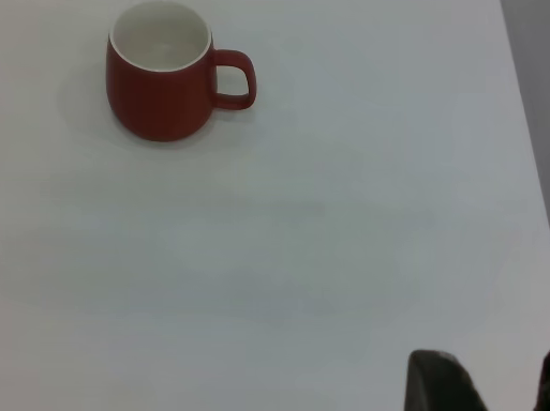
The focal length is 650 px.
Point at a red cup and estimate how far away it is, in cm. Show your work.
Location: (161, 90)
Opposite edges: (141, 3), (201, 126)
Size in the image = sqrt((201 - 141)**2 + (126 - 3)**2) = 137 px
Physical size ~ 11.3 cm
Distance from the camera = focal length * physical size / size in the image = 650 * 11.3 / 137 = 53.6 cm
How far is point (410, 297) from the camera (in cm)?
51.0
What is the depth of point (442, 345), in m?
0.49
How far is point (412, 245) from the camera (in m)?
0.53
